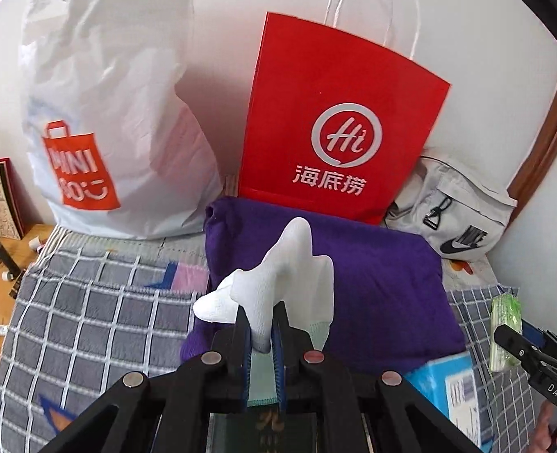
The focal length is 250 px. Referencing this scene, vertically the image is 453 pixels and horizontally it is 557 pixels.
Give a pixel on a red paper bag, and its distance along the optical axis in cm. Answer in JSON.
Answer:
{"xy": [342, 124], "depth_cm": 26.1}

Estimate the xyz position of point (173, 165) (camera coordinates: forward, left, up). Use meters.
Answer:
(0.220, 0.098, 0.059)

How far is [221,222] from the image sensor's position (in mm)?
293

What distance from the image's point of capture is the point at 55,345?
6.48 inches

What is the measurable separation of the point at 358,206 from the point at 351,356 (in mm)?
202

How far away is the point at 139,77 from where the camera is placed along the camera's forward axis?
142 millimetres

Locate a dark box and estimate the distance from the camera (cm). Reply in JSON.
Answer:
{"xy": [264, 448], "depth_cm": 12.5}

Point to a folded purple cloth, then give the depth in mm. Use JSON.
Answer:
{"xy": [379, 284], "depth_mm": 330}

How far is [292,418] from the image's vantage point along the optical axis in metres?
0.146

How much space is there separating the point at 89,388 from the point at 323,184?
35.9cm

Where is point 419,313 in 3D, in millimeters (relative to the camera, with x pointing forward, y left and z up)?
(306, -205, -120)

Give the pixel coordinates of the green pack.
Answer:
(507, 308)

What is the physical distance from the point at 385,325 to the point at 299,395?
10.67 inches

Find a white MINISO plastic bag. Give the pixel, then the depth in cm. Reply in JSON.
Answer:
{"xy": [108, 124], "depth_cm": 15.1}

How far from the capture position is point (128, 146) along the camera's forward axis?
170 mm

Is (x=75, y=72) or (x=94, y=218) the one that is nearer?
(x=75, y=72)

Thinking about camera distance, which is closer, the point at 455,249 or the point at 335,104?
the point at 335,104

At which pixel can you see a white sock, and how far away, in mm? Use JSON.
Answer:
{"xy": [280, 284], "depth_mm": 114}

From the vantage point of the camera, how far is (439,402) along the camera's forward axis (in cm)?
17.3

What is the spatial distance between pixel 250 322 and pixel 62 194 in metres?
0.256

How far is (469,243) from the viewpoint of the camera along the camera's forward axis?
382 mm

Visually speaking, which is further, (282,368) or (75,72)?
(75,72)

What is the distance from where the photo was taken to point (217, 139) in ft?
1.222
